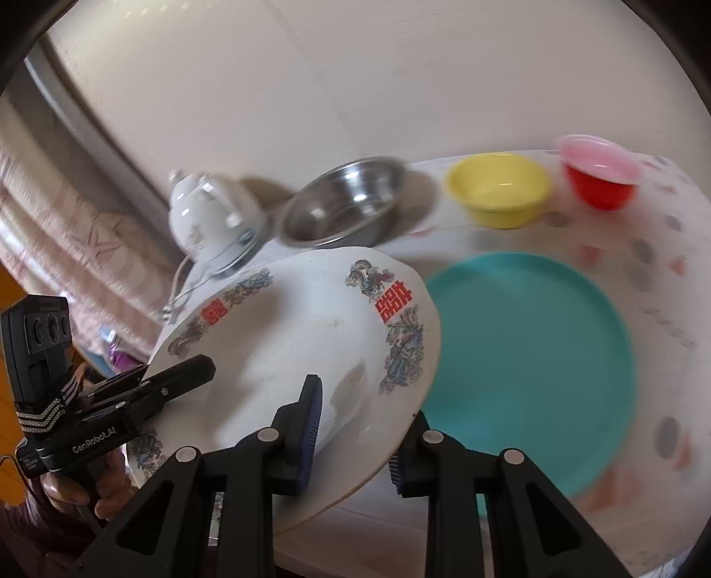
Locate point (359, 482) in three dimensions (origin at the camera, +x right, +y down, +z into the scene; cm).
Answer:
(0.3, 5.0, 6.7)

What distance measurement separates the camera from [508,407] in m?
0.147

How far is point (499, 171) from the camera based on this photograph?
25.3 centimetres

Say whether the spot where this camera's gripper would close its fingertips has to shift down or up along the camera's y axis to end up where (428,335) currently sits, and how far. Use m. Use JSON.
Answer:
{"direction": "up", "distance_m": 0.027}

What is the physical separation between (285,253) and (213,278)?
0.580 feet

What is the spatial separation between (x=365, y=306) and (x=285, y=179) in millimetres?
421

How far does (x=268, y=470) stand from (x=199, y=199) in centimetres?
40.3

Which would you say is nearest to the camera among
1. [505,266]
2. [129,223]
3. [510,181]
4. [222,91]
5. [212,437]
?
[212,437]

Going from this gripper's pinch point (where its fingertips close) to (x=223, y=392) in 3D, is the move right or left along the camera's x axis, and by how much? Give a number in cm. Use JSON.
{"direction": "left", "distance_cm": 7.9}

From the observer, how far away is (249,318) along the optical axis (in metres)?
0.171

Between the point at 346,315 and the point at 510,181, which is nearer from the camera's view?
the point at 346,315

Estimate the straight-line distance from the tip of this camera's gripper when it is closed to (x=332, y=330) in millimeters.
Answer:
32

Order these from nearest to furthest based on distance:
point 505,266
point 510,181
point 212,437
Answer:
point 212,437 < point 505,266 < point 510,181

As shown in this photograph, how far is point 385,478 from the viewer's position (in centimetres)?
15.9

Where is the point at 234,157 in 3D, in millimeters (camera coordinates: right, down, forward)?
(-213, -283, 419)

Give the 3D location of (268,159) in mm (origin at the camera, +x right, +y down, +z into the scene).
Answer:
(-146, -269, 423)

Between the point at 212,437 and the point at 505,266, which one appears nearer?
the point at 212,437

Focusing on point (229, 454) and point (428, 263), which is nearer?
point (229, 454)

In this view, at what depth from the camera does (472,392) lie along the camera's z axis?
166mm

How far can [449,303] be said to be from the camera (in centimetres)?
21.4

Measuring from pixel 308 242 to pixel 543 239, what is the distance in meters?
0.235

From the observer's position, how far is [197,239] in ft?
1.214

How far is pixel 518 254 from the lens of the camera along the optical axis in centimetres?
19.8

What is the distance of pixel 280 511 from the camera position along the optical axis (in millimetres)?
64

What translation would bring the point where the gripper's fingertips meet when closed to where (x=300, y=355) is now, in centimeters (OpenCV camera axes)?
(-2.9, -1.1, 2.0)

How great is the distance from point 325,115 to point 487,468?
1.487ft

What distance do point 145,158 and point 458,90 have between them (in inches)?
24.46
